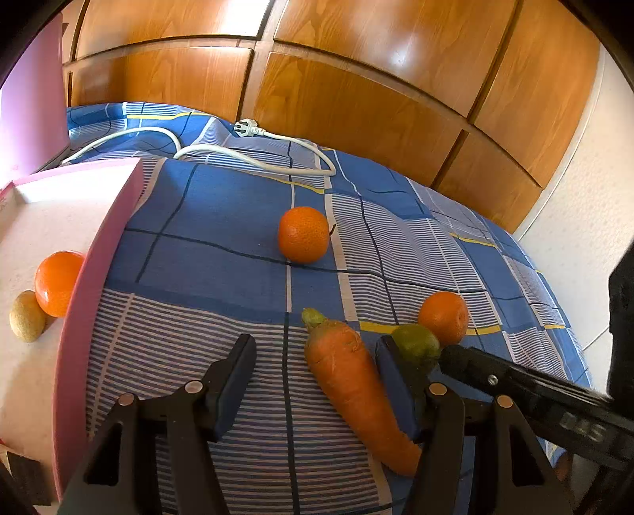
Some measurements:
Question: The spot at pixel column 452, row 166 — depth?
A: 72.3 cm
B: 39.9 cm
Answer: B

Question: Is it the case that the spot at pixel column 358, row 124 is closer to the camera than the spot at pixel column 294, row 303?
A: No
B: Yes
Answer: A

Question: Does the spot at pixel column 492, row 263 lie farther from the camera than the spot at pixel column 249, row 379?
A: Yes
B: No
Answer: A

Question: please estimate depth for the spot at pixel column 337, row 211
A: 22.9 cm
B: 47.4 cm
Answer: A

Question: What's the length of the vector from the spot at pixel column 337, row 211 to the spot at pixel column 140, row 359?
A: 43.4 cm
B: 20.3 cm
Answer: B

